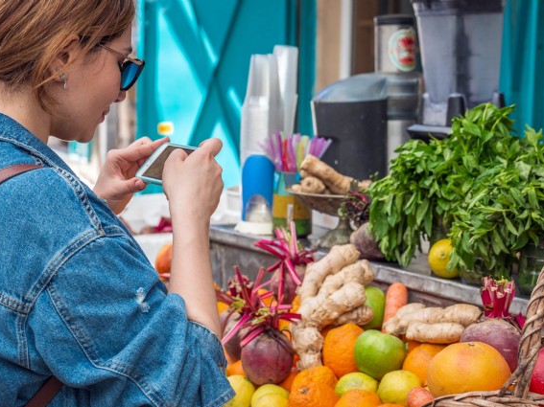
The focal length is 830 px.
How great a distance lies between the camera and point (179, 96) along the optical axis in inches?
281

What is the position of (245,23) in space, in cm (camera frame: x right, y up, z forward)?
(-21, 143, 658)

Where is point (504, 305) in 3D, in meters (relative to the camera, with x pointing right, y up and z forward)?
(0.63, -0.27, 2.24)

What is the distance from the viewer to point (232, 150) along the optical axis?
6865mm

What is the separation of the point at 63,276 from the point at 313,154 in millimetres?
2131

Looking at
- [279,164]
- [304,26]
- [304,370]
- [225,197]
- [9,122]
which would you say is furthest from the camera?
[304,26]

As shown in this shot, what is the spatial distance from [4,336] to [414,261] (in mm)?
1891

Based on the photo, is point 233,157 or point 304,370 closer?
point 304,370

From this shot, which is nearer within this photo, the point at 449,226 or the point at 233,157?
the point at 449,226

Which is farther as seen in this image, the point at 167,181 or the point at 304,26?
the point at 304,26

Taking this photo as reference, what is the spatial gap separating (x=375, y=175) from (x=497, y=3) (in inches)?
45.4

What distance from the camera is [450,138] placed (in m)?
2.80

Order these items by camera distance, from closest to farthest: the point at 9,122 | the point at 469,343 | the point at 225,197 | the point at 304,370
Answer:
the point at 9,122, the point at 469,343, the point at 304,370, the point at 225,197

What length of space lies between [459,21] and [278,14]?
2.79 m

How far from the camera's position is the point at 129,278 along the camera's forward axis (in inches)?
54.1

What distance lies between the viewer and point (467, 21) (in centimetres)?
368

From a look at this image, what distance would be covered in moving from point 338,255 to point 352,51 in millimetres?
3588

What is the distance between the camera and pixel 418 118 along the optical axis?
3978 millimetres

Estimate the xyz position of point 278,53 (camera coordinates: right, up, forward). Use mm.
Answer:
(30, 682, 3758)

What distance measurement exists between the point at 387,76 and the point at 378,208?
122cm

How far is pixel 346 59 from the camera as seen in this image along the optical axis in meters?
6.10

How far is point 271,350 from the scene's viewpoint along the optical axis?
2.47 metres

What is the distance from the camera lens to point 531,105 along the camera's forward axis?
460cm
